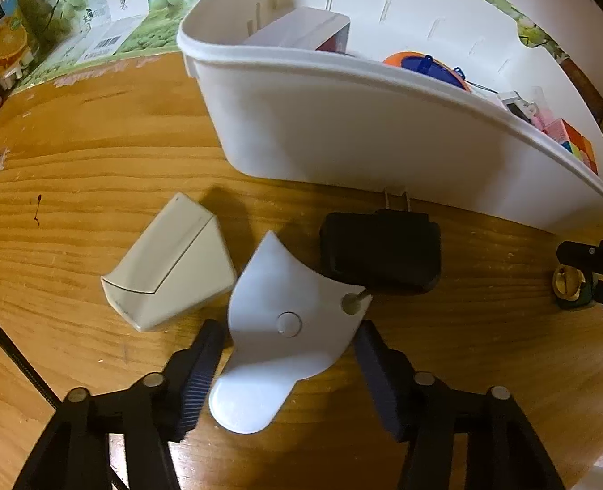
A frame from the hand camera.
Q1. hey which is further back, the spot at (104,309) or the spot at (170,174)
A1. the spot at (170,174)

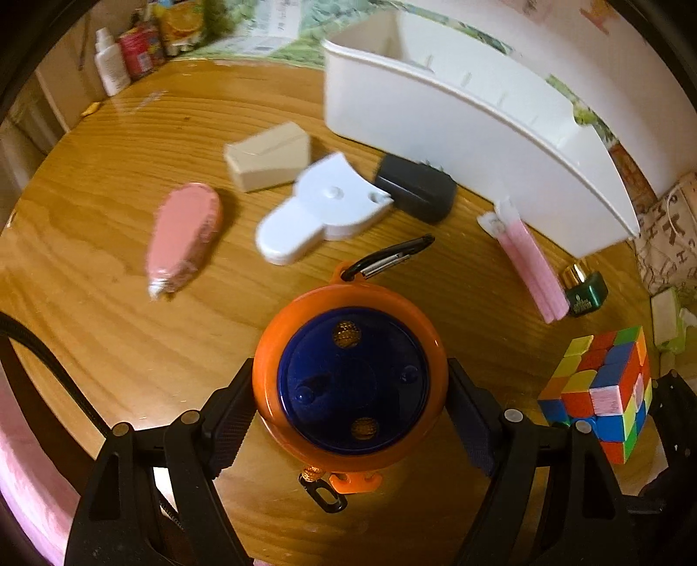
Q2. hey which is further back, the spot at (364,420) or the spot at (245,81)
A2. the spot at (245,81)

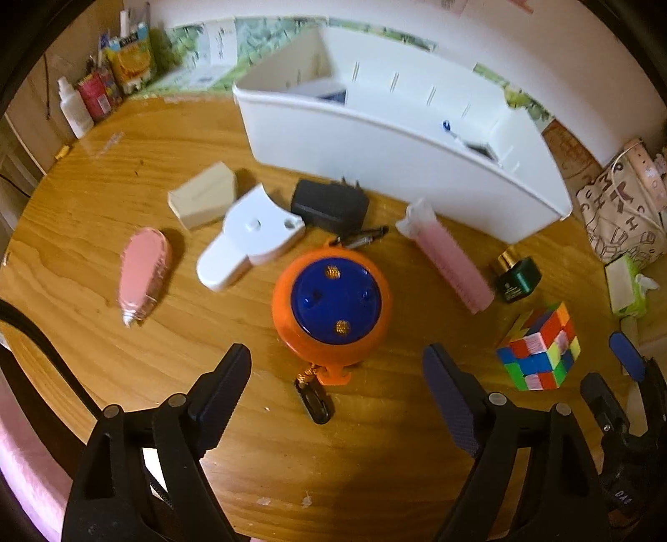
Q3. hey which is further back, the spot at (230,181) or the spot at (178,411)
A3. the spot at (230,181)

